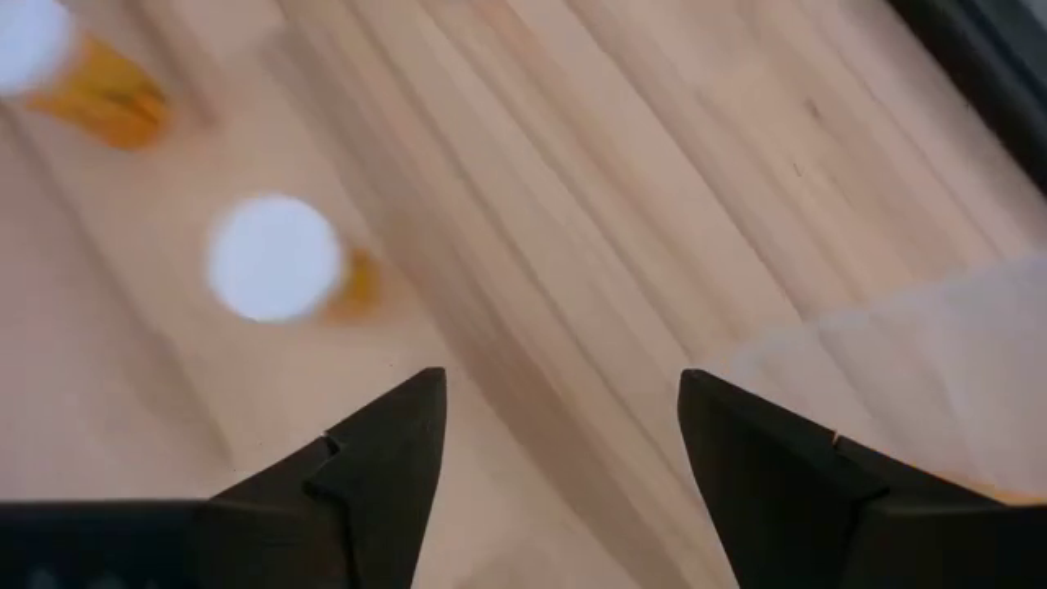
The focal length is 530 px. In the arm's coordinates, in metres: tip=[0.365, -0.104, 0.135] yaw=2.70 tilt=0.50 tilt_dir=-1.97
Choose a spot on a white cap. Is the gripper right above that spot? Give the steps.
White cap: at (278, 260)
Going straight down, the gripper lands at: (551, 381)
Gap right in the image: about -0.098 m
Gap up in the image: about 0.041 m
Image right, in the arm's axes = (cos(yaw), sin(yaw)) = (cos(2.70), sin(2.70)) = (-0.904, 0.427)
Image up, in the arm's axes = (-sin(yaw), cos(yaw)) = (-0.427, -0.904)
Move = gap right * image right + gap up * image up = -0.098 * (-0.904, 0.427) + 0.041 * (-0.427, -0.904) = (0.071, -0.079) m
Goal = tip + move = (0.365, -0.104) + (0.071, -0.079) = (0.436, -0.183) m
Length of the move = sqrt(0.071^2 + (-0.079)^2) = 0.106 m
Lined up (within 0.02 m)? 0.106 >= 0.02, so no
